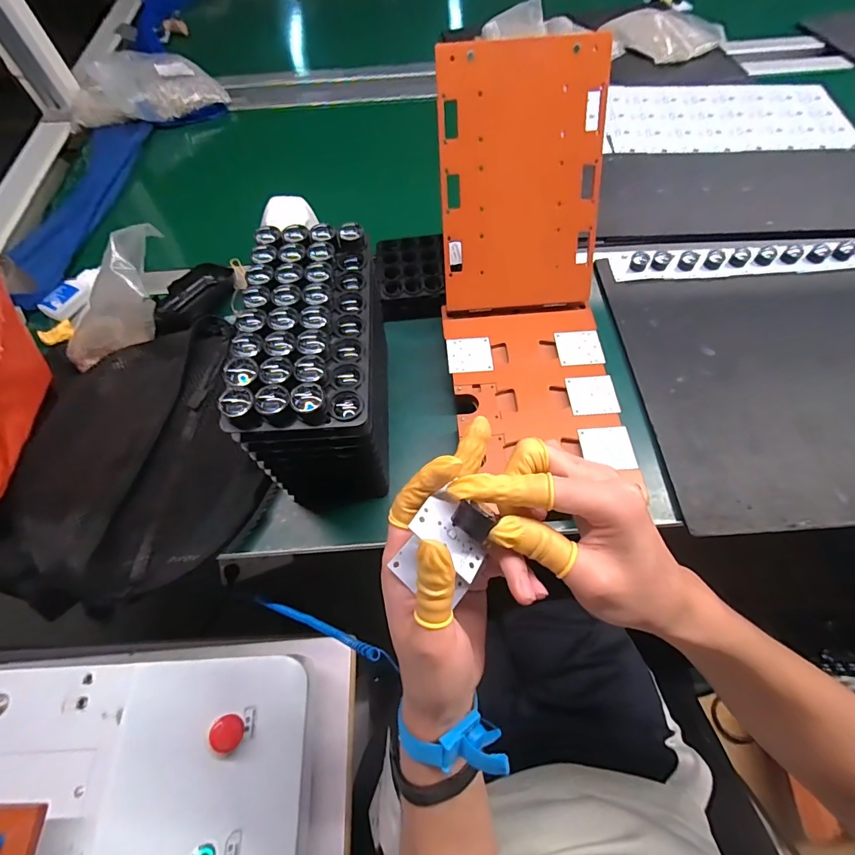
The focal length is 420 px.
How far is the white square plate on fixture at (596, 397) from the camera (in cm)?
42.9
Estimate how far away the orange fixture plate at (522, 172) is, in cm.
42.3
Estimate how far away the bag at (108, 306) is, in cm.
45.4
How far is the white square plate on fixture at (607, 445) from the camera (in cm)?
40.2
